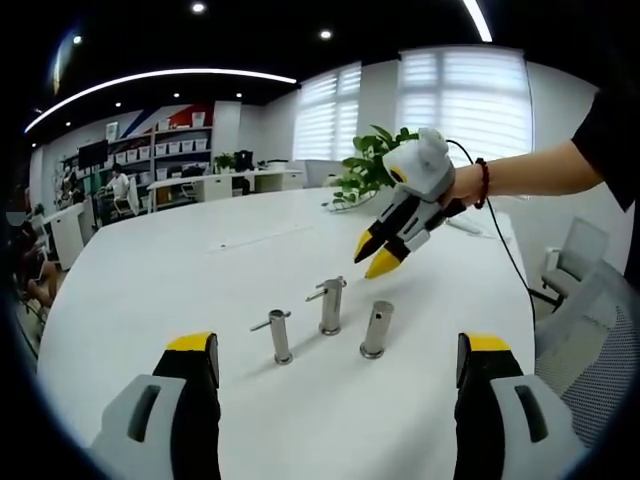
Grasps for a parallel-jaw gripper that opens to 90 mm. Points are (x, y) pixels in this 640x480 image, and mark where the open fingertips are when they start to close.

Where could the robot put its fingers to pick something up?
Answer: [[355, 324], [399, 332]]

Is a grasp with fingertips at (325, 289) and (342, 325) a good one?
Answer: Yes

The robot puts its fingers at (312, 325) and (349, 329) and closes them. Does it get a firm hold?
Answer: No

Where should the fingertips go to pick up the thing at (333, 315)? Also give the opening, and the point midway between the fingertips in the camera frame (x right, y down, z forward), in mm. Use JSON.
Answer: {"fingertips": [[317, 303], [349, 305]], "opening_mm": 36, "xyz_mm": [0, 69, 228]}

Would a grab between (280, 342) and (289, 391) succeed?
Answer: No

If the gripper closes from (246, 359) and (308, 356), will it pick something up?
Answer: No

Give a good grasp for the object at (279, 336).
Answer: [[266, 330], [290, 348]]

